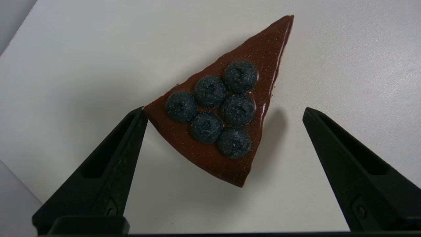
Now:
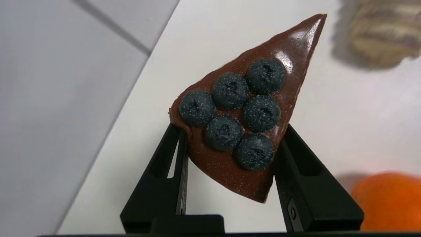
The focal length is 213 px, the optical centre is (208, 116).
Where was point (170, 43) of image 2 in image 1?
out of view
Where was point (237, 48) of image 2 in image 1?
out of view
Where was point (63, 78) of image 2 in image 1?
out of view
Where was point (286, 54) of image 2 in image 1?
moved
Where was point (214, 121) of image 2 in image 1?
moved
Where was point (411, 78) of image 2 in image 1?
out of view
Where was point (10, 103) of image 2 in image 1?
out of view
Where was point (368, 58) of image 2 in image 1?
out of view
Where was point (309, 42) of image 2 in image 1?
moved
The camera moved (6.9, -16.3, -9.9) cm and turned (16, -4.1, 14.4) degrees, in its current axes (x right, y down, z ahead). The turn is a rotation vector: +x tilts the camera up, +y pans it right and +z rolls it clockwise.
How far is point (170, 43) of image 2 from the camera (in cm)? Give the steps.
Match in image 1: out of view, so can't triangulate
Depth ~ 28.4 cm
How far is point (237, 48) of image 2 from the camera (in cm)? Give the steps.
Match in image 1: out of view, so can't triangulate
Depth ~ 26.0 cm
